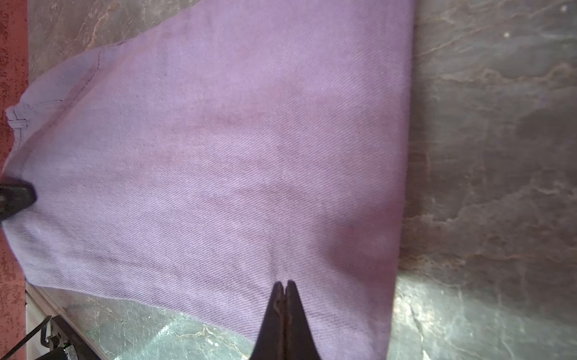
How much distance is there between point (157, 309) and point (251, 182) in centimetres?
22.2

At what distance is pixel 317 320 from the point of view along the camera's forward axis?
12.7cm

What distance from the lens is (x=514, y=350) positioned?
10.4 cm

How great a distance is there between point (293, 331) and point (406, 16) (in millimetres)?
147

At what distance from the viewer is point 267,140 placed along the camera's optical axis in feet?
0.38

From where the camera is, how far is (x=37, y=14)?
391mm

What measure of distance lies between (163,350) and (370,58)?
1.082ft

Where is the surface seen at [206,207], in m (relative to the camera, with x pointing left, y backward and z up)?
(0.053, -0.132, -0.017)

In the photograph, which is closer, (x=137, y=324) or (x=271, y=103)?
(x=271, y=103)

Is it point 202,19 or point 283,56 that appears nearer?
point 283,56

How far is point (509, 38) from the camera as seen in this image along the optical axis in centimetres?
10.0

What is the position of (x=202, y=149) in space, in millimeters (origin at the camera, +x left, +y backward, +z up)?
(56, -134, 19)

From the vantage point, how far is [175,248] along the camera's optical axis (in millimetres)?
156

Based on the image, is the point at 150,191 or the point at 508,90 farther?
the point at 150,191

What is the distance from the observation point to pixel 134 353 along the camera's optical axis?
0.27 m

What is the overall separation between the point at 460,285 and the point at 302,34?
150mm

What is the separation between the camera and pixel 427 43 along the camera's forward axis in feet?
0.37

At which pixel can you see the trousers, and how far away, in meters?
[212, 156], 0.130 meters
